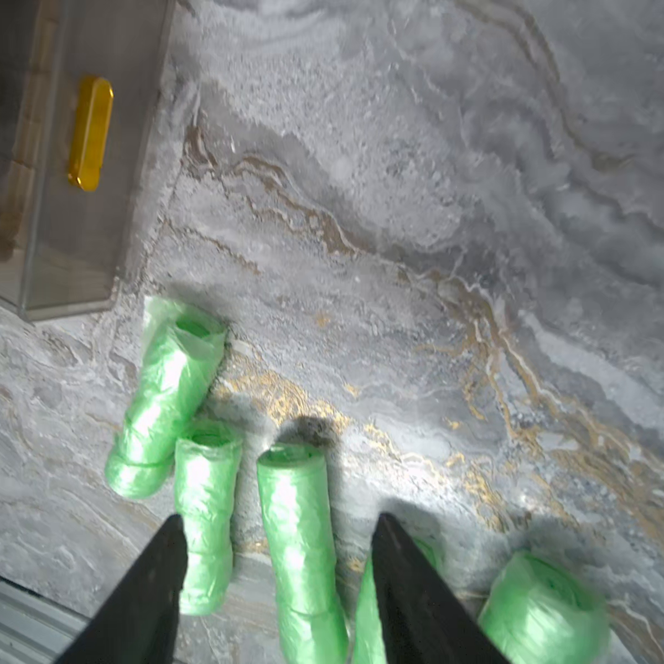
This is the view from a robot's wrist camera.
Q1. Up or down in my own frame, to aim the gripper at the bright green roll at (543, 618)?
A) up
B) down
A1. B

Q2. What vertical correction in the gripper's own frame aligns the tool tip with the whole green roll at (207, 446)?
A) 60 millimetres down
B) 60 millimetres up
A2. A

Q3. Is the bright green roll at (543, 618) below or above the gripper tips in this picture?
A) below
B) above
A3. A

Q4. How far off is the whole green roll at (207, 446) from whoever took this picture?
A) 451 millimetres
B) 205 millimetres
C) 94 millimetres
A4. B

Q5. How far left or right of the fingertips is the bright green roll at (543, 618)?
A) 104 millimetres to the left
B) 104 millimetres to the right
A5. B

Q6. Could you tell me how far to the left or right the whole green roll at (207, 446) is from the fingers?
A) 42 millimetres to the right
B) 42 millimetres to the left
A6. B

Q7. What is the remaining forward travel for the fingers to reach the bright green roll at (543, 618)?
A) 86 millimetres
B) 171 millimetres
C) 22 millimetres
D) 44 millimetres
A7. C

